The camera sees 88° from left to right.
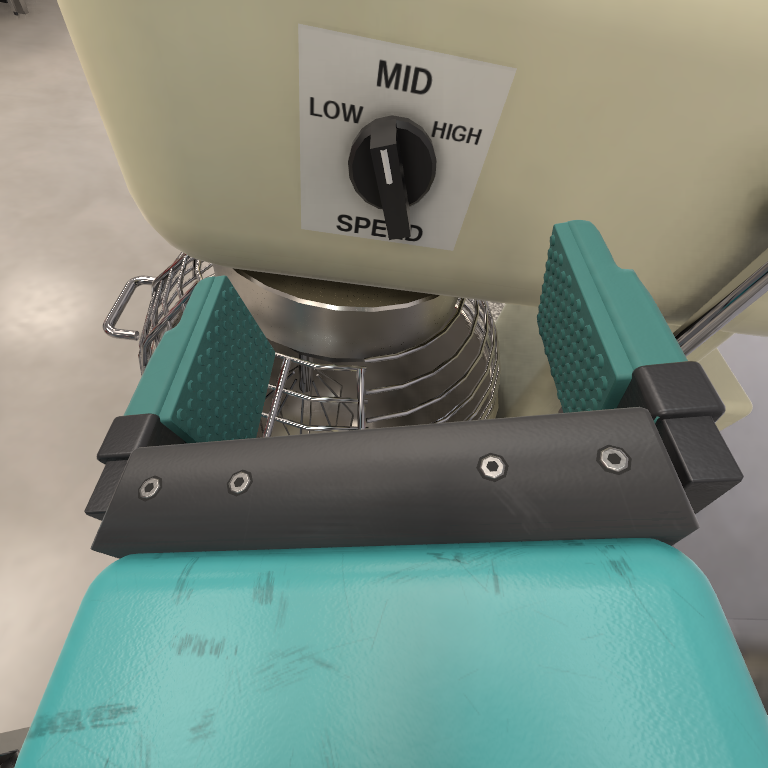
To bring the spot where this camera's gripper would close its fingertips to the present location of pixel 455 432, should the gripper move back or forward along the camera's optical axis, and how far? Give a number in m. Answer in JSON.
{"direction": "back", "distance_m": 0.061}

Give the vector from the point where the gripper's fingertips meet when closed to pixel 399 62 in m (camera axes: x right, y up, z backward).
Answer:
(0.004, 0.097, -0.024)

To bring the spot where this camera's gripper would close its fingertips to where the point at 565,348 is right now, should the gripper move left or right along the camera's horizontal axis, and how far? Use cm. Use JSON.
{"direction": "right", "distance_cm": 4.6}

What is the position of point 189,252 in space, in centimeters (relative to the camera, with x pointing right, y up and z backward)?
(-11.6, 7.9, -23.6)

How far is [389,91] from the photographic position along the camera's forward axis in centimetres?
16.0

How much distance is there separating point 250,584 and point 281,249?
0.200 metres

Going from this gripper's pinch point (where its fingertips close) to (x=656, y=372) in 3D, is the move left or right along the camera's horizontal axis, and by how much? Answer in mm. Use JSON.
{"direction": "right", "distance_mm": 48}

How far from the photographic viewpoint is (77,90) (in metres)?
2.937

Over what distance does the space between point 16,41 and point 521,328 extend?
16.564 feet

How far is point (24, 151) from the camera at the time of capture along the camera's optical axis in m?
2.409

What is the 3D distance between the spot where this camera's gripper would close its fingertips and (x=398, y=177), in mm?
63

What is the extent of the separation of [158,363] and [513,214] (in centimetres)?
18.1

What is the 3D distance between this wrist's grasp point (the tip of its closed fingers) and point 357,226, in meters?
0.100

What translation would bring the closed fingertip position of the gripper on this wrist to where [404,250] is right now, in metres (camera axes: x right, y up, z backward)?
(0.010, 0.047, -0.094)

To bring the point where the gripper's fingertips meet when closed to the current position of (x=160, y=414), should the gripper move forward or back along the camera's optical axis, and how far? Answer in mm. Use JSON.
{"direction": "back", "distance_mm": 36}

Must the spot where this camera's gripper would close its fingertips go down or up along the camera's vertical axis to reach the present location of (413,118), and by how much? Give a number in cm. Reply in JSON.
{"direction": "up", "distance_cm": 8.5}

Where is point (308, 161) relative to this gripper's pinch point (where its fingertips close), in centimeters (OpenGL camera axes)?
(-3.7, 7.5, -5.4)

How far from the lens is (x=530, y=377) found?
0.413m

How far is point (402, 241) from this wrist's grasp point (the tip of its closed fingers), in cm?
10.2

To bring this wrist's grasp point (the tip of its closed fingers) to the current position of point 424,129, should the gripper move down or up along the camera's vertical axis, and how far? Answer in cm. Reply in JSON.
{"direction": "up", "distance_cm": 8.3}
